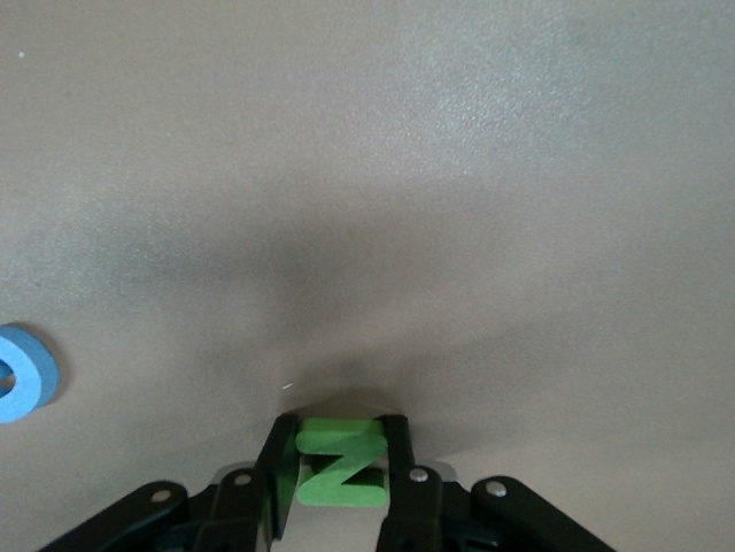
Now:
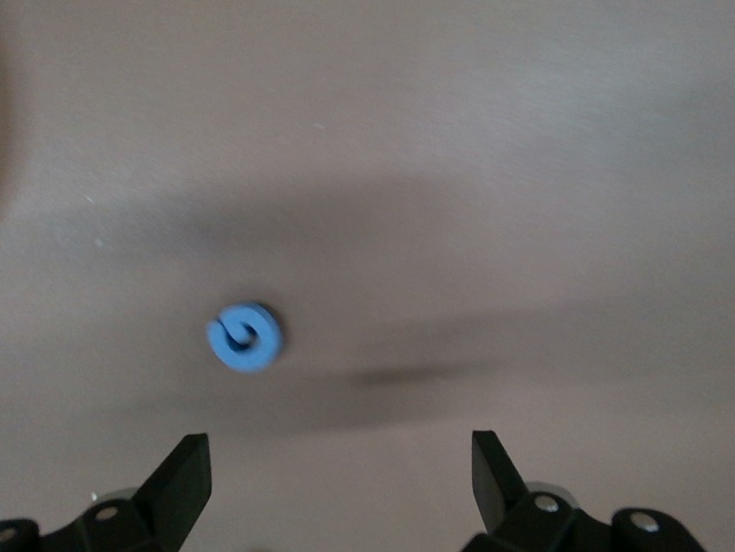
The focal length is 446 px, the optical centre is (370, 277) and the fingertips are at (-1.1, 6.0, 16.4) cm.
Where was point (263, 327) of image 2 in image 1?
[23, 360]
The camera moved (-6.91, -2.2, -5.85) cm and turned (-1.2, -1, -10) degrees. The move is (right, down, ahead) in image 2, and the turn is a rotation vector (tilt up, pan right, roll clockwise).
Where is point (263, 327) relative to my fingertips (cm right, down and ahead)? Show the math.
Match in image 1: (23, 360)
Lens distortion: small
Corrected for the turn = (23, 360) rotated by (1.2, 1, 10) degrees = (28, 290)
Shift in x = 28 - 263 = -235 px
Pixels from centre = 28 - 370 = -342 px
Depth = (focal length × move right - pixels from centre × move ahead) / shift = (446 × (-6.91) - (-342) × (-5.85)) / (-235) = (-3081.86 - 2000.7) / (-235) = -5082.56 / (-235) = 21.6 cm
Right of the camera = (x - centre x) × depth / focal length = (263 - 370) × 21.6 / 446 = -5.2 cm
Down from the camera = (y - centre y) × depth / focal length = (327 - 277) × 21.6 / 446 = 2.4 cm
Offset = (right, down, depth) - fingertips = (-5.2, 2.4, 21.6) - (-1.1, 6.0, 16.4) = (-4.1, -3.6, 5.2) cm
Between the fingers? no
